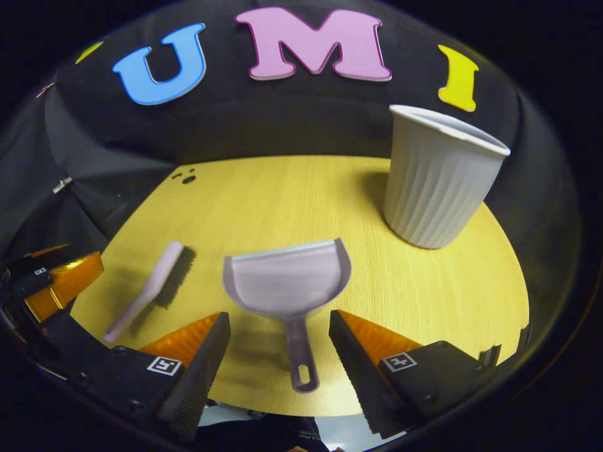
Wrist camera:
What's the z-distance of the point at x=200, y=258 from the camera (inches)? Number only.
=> 13.2
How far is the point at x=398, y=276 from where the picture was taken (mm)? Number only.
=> 308
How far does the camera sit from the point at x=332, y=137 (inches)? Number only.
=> 20.4
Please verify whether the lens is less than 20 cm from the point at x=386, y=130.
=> No.
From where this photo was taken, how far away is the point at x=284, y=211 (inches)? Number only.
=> 16.8
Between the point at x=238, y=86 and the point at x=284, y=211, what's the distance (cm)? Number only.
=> 36.0
